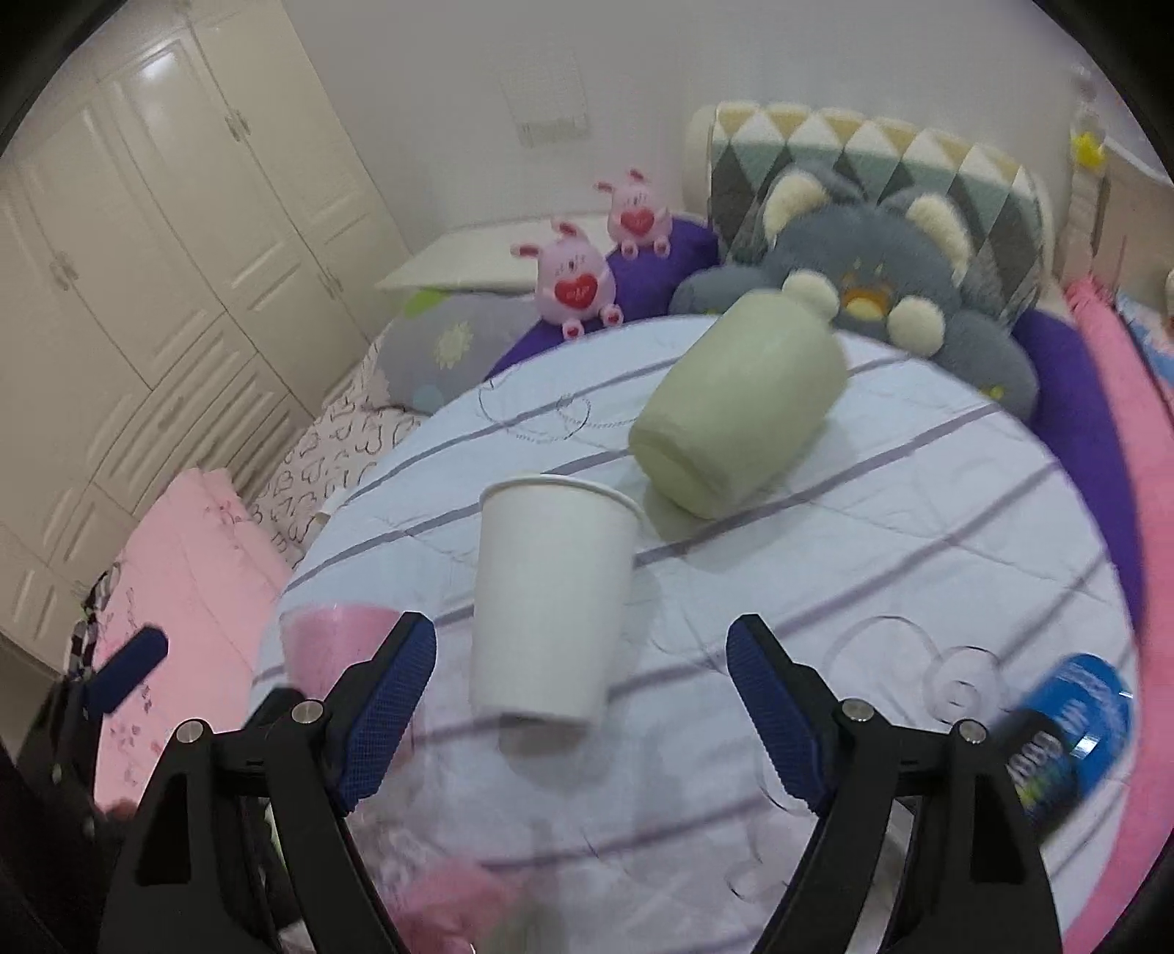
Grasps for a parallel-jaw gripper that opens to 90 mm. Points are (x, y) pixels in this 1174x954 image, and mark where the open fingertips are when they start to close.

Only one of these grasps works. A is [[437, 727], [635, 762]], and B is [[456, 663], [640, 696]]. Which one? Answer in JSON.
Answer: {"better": "B", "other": "slips"}

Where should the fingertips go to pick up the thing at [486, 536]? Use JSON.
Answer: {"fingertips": [[464, 609], [646, 616]]}

